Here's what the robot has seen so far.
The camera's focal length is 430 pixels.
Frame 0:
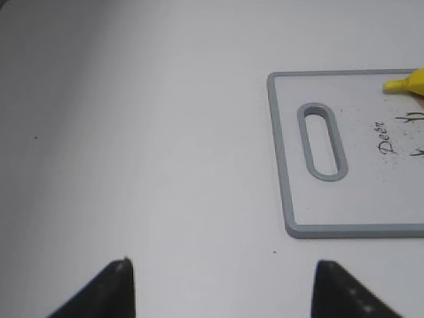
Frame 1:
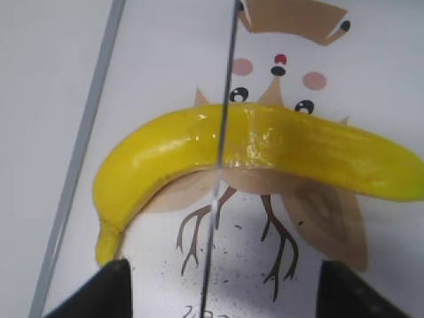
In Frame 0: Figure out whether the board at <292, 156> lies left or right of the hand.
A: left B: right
B
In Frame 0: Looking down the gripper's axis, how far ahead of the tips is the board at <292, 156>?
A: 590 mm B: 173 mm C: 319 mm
C
